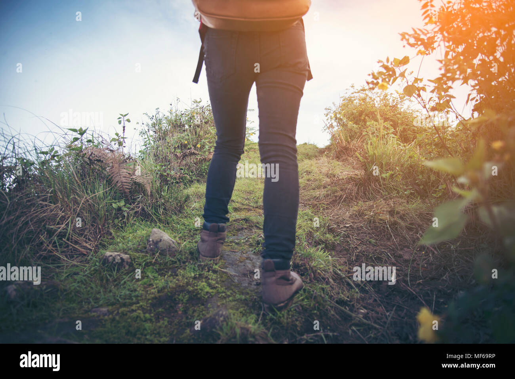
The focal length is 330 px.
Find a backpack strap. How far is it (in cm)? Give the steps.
Position in the image: (201, 53)
Opposite edges: (197, 82), (203, 23)
Apparent size = √((203 - 197)² + (82 - 23)²) = 59 px
Real size ≈ 24.3 cm
Depth = focal length × real size / apparent size = 330 × 24.3 / 59 = 135.9 cm
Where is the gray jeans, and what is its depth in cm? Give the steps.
Position in the image: (275, 123)
Opposite edges: (252, 33), (264, 257)
Apparent size = √((264 - 252)² + (257 - 33)²) = 224 px
Real size ≈ 80.2 cm
Depth = focal length × real size / apparent size = 330 × 80.2 / 224 = 118.2 cm
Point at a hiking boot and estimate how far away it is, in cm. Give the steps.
Position in the image: (278, 286)
Opposite edges: (271, 259), (280, 310)
Apparent size = √((280 - 271)² + (310 - 259)²) = 52 px
Real size ≈ 17.7 cm
Depth = focal length × real size / apparent size = 330 × 17.7 / 52 = 112.3 cm
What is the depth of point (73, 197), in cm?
158.7
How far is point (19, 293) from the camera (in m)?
1.095
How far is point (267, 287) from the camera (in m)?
1.136
